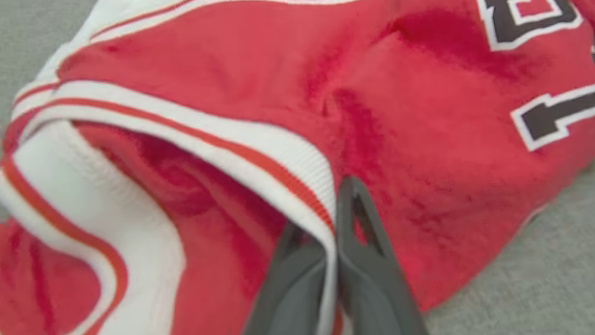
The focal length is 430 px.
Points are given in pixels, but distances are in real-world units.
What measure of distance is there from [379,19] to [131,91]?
9.3cm

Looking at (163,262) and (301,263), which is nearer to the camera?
(301,263)

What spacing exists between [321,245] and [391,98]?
0.201 ft

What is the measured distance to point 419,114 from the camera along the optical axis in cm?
12.7

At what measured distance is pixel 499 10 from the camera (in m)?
0.138

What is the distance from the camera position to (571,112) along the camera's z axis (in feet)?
0.398

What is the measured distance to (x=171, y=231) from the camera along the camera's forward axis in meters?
0.115

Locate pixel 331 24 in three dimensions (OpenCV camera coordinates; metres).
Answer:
(0.014, -0.053, 0.165)

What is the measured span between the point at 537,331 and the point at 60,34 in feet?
0.828

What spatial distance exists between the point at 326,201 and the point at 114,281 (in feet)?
0.188

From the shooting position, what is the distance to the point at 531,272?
0.133 m

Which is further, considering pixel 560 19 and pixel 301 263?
pixel 560 19

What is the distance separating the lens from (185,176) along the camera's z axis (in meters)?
0.117

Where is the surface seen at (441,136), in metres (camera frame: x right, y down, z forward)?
(0.042, -0.009, 0.122)

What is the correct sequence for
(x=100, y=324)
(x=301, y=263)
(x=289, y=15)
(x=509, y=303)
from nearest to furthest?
(x=301, y=263) < (x=100, y=324) < (x=509, y=303) < (x=289, y=15)

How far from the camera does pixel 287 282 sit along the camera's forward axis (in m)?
0.076

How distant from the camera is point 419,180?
116 millimetres

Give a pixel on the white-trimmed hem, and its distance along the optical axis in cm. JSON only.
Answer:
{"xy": [318, 209], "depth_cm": 9.3}
